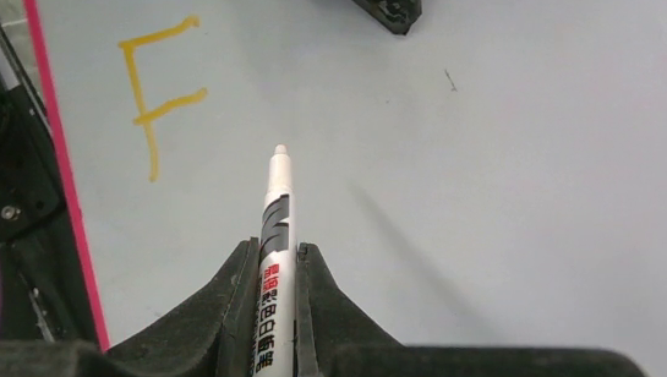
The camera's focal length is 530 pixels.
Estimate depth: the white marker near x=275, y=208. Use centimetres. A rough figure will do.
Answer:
Looks like 15 centimetres.
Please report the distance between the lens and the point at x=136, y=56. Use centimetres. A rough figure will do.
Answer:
The depth is 22 centimetres.
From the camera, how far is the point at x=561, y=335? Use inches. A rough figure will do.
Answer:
11 inches or so.
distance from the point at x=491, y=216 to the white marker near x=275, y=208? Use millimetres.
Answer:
Approximately 145 millimetres.
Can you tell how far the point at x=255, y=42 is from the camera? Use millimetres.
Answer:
Somewhere near 222 millimetres.
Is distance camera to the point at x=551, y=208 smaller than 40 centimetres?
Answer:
Yep.
